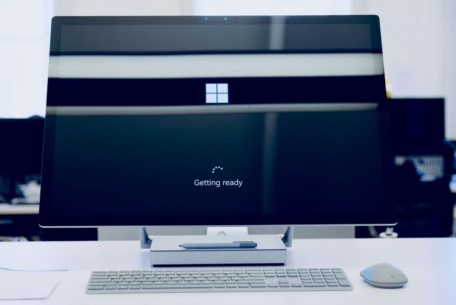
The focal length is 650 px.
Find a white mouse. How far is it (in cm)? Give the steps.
Pixel: (384, 275)
Opposite edges: (359, 272), (408, 279)
Span in pixels = √((408 − 359)² + (279 − 272)²) = 49 px
True span ≈ 8.0 cm
Depth = focal length × true span ÷ span in pixels = 650 × 8.0 ÷ 49 = 106.1 cm
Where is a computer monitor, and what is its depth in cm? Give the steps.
Pixel: (215, 122)
Opposite edges: (45, 127), (385, 122)
Span in pixels = √((385 − 45)² + (127 − 122)²) = 340 px
True span ≈ 62.5 cm
Depth = focal length × true span ÷ span in pixels = 650 × 62.5 ÷ 340 = 119.5 cm
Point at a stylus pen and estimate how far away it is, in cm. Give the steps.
Pixel: (219, 245)
Opposite edges: (179, 246), (255, 244)
Span in pixels = √((255 − 179)² + (246 − 244)²) = 76 px
True span ≈ 13.7 cm
Depth = focal length × true span ÷ span in pixels = 650 × 13.7 ÷ 76 = 117.2 cm
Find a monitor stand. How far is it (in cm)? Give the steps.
Pixel: (217, 255)
Opposite edges: (142, 247), (290, 246)
Span in pixels = √((290 − 142)² + (247 − 246)²) = 148 px
True span ≈ 26.4 cm
Depth = focal length × true span ÷ span in pixels = 650 × 26.4 ÷ 148 = 115.9 cm
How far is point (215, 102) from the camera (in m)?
1.208
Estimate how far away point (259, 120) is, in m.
1.194
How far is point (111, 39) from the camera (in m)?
1.221
